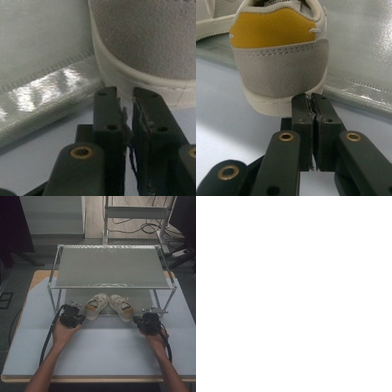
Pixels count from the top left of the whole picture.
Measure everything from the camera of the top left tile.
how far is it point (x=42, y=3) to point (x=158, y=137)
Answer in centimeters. 11.1 centimeters
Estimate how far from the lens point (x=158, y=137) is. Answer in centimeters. 7.7 centimeters
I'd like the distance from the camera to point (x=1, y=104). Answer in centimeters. 12.8 centimeters
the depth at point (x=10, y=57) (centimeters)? 14.0 centimeters
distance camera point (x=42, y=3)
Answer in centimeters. 15.6 centimeters
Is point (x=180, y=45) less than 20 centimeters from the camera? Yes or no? yes
